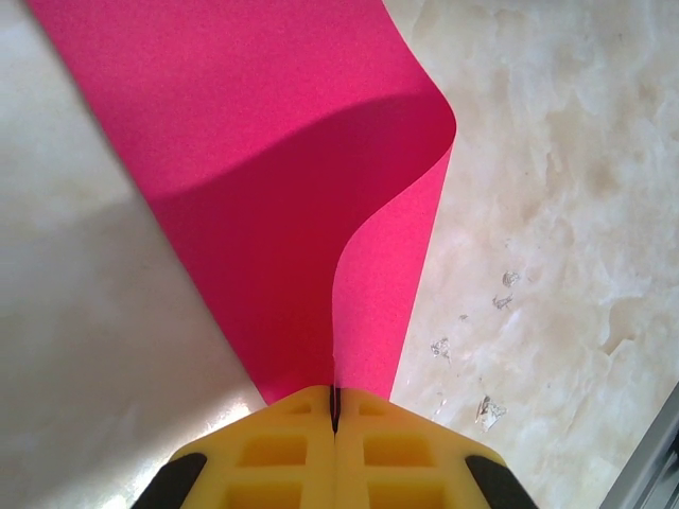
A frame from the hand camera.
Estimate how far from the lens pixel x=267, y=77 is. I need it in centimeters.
Approximately 11.8 centimeters
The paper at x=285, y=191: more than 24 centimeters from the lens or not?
No
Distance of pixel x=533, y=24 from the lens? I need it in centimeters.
Approximately 18.0 centimeters
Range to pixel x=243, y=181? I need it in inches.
Approximately 4.5 inches
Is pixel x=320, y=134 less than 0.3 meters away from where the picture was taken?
Yes
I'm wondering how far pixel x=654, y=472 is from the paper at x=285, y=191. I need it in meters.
Approximately 0.283 meters
